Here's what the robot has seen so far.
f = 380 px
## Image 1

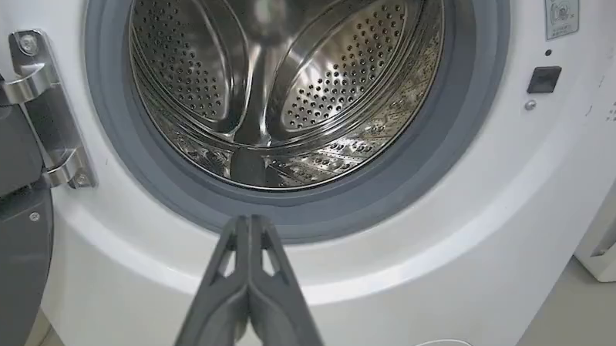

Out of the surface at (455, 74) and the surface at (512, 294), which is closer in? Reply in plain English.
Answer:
For the surface at (455, 74) versus the surface at (512, 294), closer to the camera is the surface at (455, 74).
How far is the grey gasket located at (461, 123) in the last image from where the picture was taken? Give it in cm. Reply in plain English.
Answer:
The camera sees the grey gasket located at (461, 123) in the last image at a depth of 35.7 cm.
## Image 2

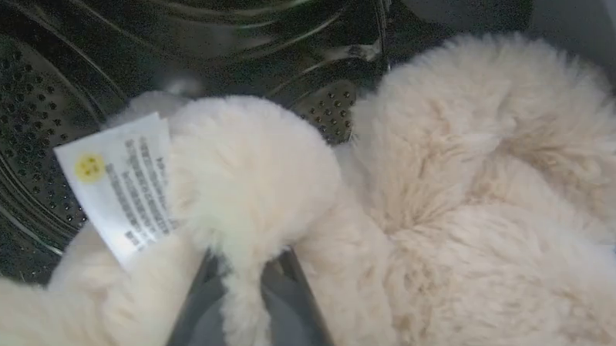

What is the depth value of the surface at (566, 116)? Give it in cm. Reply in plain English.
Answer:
The distance between the lens and the surface at (566, 116) is 12.5 cm.
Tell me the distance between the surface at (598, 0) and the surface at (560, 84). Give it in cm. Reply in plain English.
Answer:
Going straight from the surface at (598, 0) to the surface at (560, 84) covers 2.5 cm.
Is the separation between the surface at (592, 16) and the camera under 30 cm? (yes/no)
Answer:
yes
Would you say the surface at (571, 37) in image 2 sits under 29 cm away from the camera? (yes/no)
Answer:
yes
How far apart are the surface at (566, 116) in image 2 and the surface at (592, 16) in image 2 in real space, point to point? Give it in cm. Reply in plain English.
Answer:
As the crow flies, the surface at (566, 116) in image 2 to the surface at (592, 16) in image 2 is 2.8 cm.
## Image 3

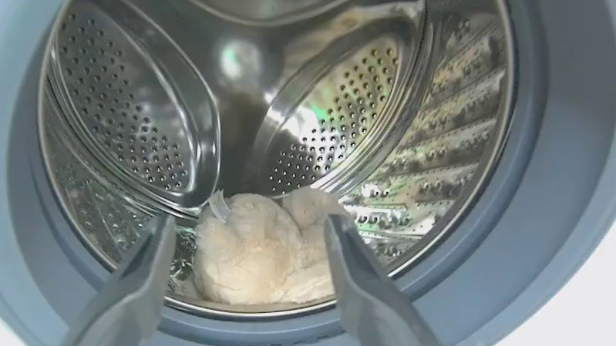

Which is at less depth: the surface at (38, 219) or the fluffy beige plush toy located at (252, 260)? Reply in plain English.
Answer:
Of the surface at (38, 219) and the fluffy beige plush toy located at (252, 260), the camera is closer to the surface at (38, 219).
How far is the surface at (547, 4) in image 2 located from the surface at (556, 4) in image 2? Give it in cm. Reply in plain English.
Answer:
In the real scene, the surface at (547, 4) in image 2 and the surface at (556, 4) in image 2 are separated by 0.3 cm, point to point.
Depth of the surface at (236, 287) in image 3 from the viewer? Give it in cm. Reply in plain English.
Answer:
The surface at (236, 287) in image 3 appears at a camera distance of 33.3 cm.
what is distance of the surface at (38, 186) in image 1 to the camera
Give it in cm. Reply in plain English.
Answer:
The range from the camera to the surface at (38, 186) in image 1 is 28.2 cm.
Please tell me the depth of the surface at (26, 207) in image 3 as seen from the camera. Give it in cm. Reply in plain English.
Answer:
In camera coordinates, the surface at (26, 207) in image 3 has a depth of 16.0 cm.
